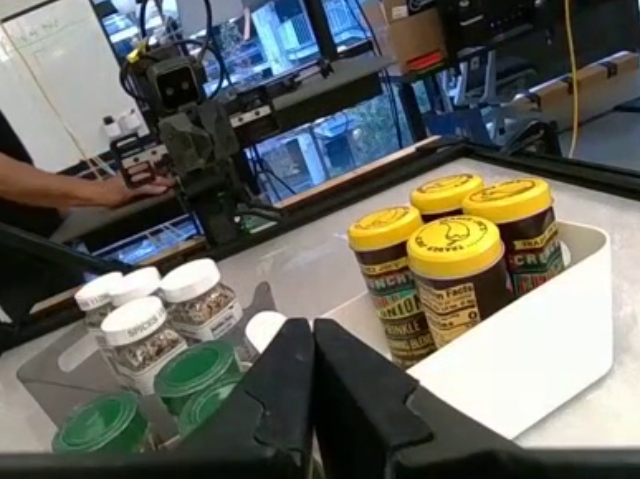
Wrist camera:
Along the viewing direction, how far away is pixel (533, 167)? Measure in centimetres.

66.1 cm

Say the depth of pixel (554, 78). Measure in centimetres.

343.4 cm

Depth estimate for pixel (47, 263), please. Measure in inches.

33.9 in

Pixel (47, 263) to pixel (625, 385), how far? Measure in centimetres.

83.3 cm

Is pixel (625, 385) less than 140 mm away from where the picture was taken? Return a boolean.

False

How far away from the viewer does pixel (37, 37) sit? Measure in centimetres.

282.9 cm

